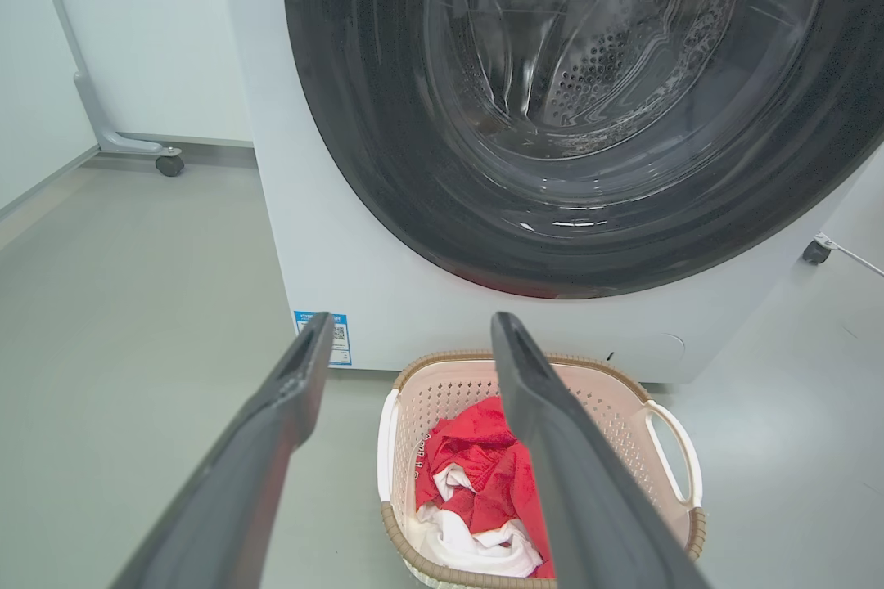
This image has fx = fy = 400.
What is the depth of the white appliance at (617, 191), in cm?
39.9
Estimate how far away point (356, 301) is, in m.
0.507
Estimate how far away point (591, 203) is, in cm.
39.8
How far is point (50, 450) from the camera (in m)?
0.499
